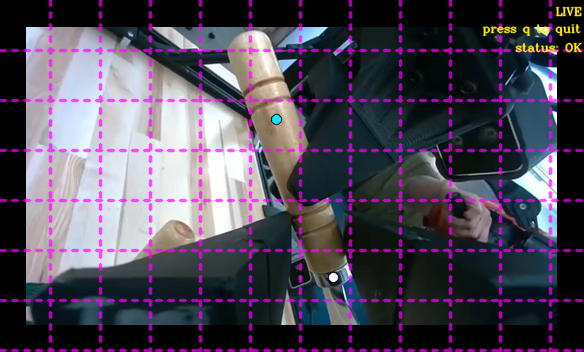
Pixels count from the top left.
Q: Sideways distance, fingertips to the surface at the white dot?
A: Right: 6 mm.
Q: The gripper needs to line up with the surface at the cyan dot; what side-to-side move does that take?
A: Left: 16 mm.
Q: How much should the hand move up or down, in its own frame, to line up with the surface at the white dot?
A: Down: 17 mm.
